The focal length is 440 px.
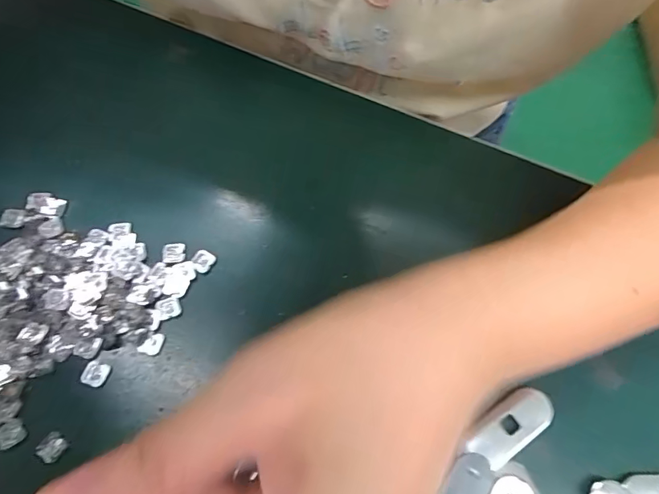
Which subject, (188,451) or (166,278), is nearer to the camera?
(188,451)

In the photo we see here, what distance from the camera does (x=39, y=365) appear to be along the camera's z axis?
20.0cm

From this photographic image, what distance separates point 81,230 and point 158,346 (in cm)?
7.4

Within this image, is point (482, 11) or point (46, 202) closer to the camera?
point (482, 11)

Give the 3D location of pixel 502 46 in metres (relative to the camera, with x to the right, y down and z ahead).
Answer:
(0.084, -0.098, 0.215)

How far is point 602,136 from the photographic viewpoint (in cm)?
62.9

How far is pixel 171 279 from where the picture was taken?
0.219 m

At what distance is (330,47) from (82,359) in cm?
20.9

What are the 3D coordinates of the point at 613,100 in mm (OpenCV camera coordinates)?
(395, -204, 613)

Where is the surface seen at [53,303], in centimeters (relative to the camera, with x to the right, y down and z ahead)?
(-12.9, 2.7, 20.7)

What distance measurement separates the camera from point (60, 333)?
0.667ft

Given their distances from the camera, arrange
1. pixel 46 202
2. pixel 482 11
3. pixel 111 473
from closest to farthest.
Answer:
pixel 111 473 < pixel 482 11 < pixel 46 202

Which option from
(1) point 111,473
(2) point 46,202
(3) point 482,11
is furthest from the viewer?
(2) point 46,202

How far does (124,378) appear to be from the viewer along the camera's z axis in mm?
204

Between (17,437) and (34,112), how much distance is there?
202mm

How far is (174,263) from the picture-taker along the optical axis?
0.222m

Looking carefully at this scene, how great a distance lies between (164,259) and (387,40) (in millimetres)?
159

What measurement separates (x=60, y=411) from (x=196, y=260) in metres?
0.089

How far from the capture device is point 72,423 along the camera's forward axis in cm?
19.6

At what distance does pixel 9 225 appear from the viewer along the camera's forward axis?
0.734 feet

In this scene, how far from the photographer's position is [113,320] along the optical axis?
0.685 feet

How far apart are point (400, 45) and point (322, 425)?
195 mm
